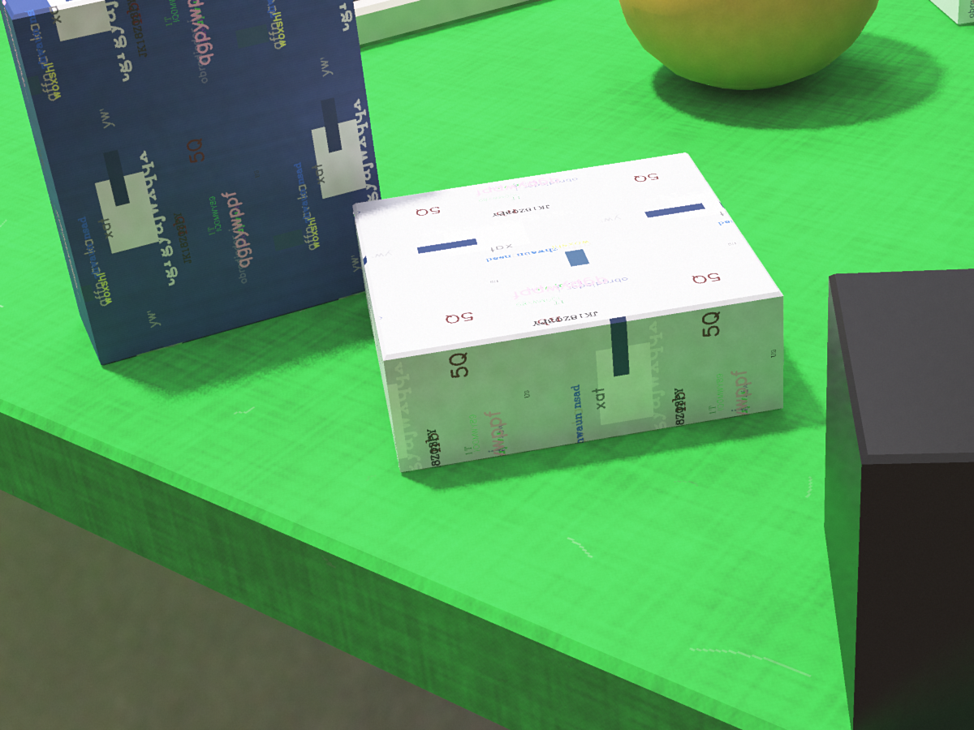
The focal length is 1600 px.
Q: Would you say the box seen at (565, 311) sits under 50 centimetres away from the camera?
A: Yep.
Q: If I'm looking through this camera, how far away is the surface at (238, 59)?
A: 35.9 centimetres.
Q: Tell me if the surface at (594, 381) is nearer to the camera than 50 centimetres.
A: Yep.
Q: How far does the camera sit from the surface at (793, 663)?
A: 27.2 centimetres.
